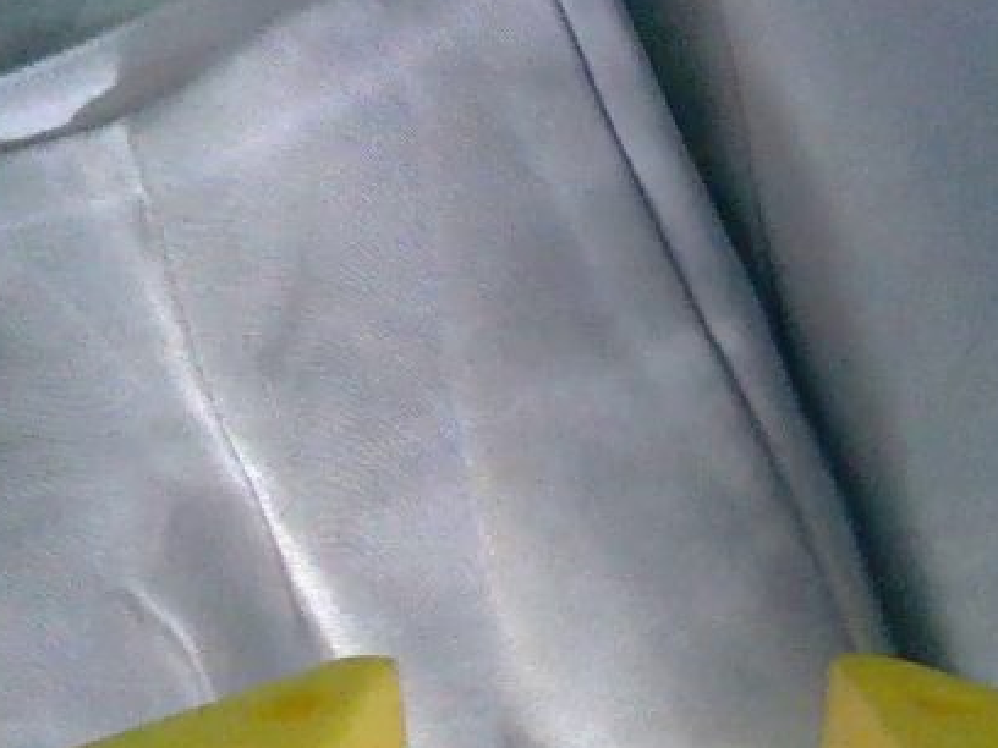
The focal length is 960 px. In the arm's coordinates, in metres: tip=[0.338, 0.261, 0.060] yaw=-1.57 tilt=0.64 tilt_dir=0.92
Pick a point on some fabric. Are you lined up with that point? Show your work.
Fabric: at (346, 345)
Where the gripper would land if lowered vertically: (731, 611)
Offset right in the image ≈ -0.057 m
Offset up in the image ≈ 0.031 m
Image right, in the arm's axes = (cos(yaw), sin(yaw)) = (cos(-1.57), sin(-1.57)) = (0.001, -1.000)
Image up, in the arm's axes = (-sin(yaw), cos(yaw)) = (1.000, 0.001)
Move = offset right × image right + offset up × image up = -0.057 × (0.001, -1.000) + 0.031 × (1.000, 0.001) = (0.031, 0.057) m
Target = tip + move = (0.338, 0.261) + (0.031, 0.057) = (0.369, 0.318) m
Distance to move = √(0.031² + 0.057²) = 0.065 m
Lined up (within 0.02 m)? 0.065 ≥ 0.02, so no
